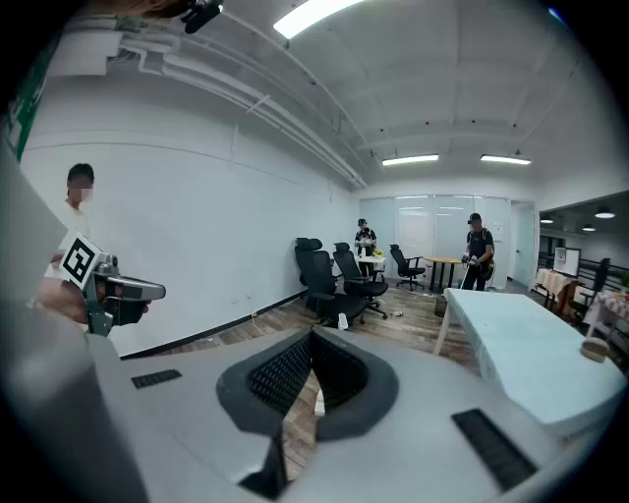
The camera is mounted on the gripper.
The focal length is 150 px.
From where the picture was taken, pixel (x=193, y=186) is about 1.243 m away.
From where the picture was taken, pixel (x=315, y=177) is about 2.937 m away.
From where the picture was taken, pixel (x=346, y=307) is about 1.414 m away.
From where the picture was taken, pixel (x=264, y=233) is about 2.068 m away.
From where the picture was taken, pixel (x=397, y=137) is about 2.544 m away.
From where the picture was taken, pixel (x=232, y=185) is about 1.605 m away.
